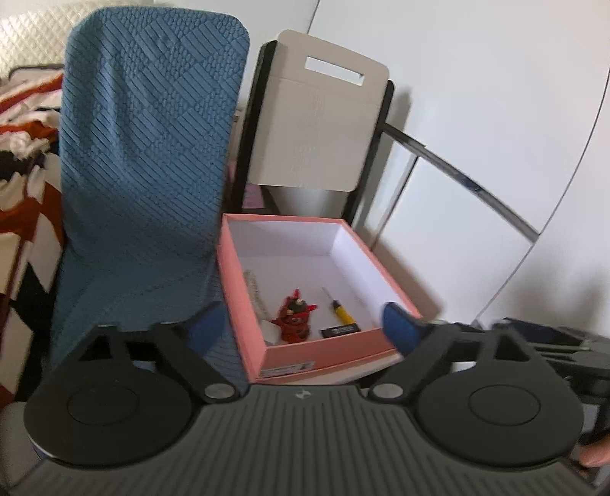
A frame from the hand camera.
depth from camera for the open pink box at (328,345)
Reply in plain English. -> Its depth is about 39.4 cm.
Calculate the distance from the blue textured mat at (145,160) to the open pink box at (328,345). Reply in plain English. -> Around 47.1 cm, point to point.
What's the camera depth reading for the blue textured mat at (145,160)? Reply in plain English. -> Approximately 48.7 cm.
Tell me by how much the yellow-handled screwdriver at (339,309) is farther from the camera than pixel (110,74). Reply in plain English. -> That's about 21.5 cm.
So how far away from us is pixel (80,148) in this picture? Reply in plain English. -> Roughly 41.4 cm from the viewpoint.
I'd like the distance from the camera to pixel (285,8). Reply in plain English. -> I'd estimate 110.6 cm.
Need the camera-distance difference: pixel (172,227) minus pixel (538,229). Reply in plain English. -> About 17.9 cm.
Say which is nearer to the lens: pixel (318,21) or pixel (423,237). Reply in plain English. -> I'd say pixel (423,237).
